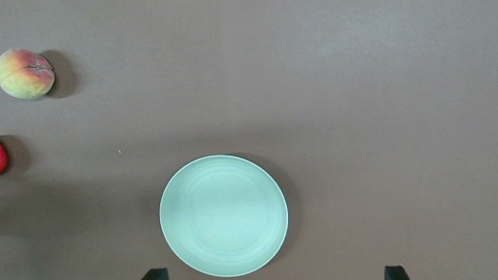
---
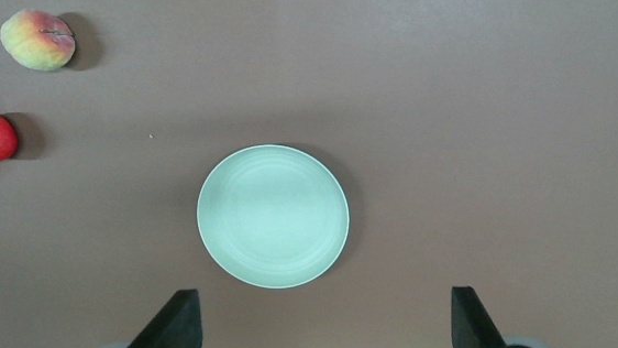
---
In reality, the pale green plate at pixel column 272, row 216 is 22cm wide.
